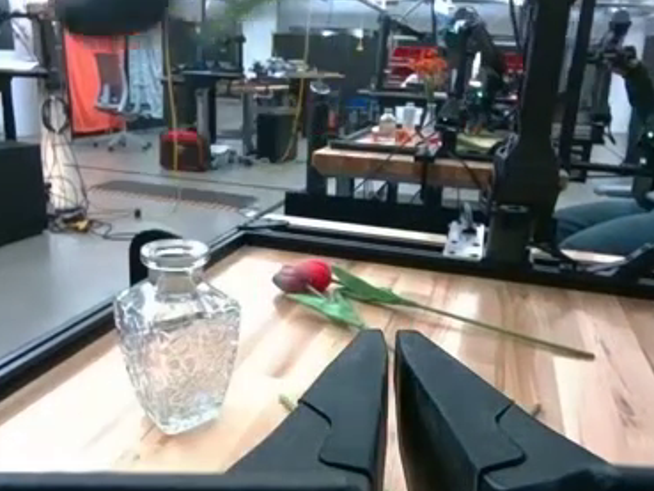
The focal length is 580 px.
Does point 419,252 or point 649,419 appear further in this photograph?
point 419,252

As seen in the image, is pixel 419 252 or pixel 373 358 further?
pixel 419 252

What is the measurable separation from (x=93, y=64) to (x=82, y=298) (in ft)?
7.71

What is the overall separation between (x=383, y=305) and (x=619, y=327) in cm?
25.6

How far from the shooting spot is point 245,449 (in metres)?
0.39

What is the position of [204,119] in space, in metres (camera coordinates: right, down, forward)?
(-1.072, -1.105, 5.114)

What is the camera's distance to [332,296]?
658mm

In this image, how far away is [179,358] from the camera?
379mm

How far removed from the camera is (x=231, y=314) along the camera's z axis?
0.40 m

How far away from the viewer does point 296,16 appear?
15.229 ft

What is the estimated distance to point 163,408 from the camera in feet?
1.28

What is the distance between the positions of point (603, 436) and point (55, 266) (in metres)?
3.22

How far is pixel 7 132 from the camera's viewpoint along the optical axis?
11.834 feet

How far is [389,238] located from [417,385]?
776mm

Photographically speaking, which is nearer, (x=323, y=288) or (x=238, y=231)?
(x=323, y=288)

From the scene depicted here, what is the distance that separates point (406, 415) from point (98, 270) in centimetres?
332.1

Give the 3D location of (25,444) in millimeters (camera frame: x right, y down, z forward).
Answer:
(-200, 132, 382)

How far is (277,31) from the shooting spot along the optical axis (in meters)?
4.73

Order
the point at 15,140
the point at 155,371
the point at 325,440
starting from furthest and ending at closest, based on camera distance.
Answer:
the point at 15,140 > the point at 155,371 > the point at 325,440

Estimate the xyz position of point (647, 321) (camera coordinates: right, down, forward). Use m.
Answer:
(0.357, 0.085, 0.622)

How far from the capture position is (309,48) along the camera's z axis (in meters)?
4.66

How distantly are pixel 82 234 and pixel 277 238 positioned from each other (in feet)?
10.64

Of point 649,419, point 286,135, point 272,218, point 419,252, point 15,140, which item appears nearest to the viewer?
point 649,419
